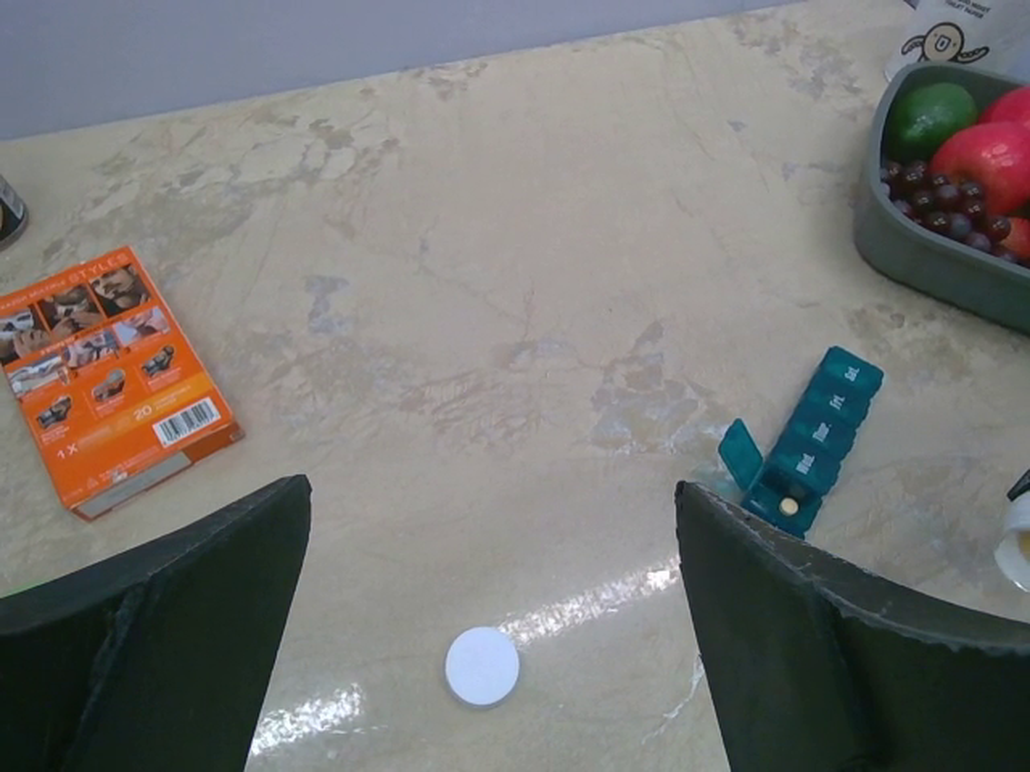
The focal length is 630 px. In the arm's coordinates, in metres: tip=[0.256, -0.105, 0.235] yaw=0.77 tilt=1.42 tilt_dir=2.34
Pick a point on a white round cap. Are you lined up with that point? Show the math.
White round cap: at (480, 668)
Going straight down, the gripper lands at: (491, 660)
Error right in the image ~ -0.006 m
Error up in the image ~ -0.004 m
Image right, in the arm's axes = (cos(yaw), sin(yaw)) = (cos(0.77), sin(0.77)) = (0.718, 0.696)
Image up, in the arm's axes = (-sin(yaw), cos(yaw)) = (-0.696, 0.718)
Move = error right * image right + error up * image up = -0.006 * (0.718, 0.696) + (-0.004) * (-0.696, 0.718) = (-0.002, -0.007) m
Goal = tip + move = (0.256, -0.105) + (-0.002, -0.007) = (0.254, -0.112) m
Length of the move = sqrt((-0.002)**2 + (-0.007)**2) = 0.007 m
Lined up (within 0.02 m)? 0.007 < 0.02, so yes
